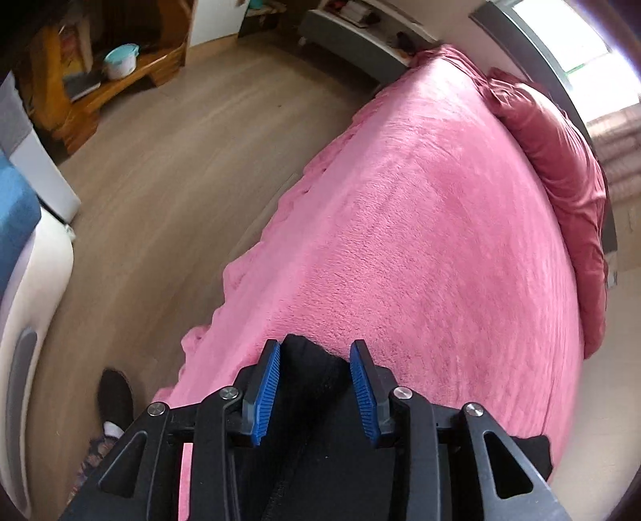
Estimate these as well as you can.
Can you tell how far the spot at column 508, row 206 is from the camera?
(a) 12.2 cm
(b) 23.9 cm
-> (b)
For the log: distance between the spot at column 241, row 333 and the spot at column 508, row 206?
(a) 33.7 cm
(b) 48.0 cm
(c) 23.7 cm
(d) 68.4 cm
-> (a)
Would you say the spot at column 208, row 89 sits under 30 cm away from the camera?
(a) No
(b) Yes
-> (a)
